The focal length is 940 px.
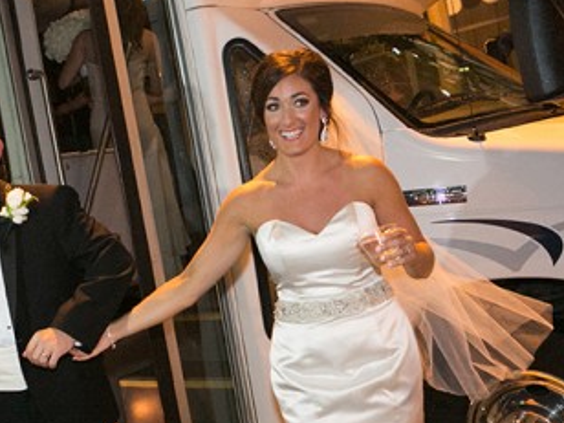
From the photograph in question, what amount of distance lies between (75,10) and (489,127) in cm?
270

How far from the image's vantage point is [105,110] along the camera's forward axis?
559 centimetres

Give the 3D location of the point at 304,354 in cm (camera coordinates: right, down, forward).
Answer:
(7, 47, 309)

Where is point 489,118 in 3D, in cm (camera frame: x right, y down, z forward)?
(90, -40, 428)

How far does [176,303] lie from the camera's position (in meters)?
3.33

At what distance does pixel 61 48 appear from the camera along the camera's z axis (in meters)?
5.33

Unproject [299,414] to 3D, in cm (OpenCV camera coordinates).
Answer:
(6, 68, 313)

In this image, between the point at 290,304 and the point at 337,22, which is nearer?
the point at 290,304

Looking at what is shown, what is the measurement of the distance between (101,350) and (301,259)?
82cm

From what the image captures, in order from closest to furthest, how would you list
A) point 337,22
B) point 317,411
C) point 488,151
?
point 317,411
point 488,151
point 337,22

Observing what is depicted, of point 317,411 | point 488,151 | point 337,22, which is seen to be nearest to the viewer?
point 317,411

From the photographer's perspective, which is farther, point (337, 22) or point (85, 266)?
point (337, 22)

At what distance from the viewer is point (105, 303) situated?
3.22 meters

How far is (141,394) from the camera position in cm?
485

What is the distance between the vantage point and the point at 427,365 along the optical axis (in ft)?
11.3

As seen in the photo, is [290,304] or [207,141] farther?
[207,141]

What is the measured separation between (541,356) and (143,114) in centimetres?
222

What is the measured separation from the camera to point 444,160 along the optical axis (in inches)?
156

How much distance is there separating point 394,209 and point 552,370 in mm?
1276

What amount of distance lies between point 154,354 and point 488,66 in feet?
7.58

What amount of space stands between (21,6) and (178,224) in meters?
1.49

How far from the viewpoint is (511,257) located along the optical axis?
3.88 m

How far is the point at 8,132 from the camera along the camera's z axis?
5028 millimetres
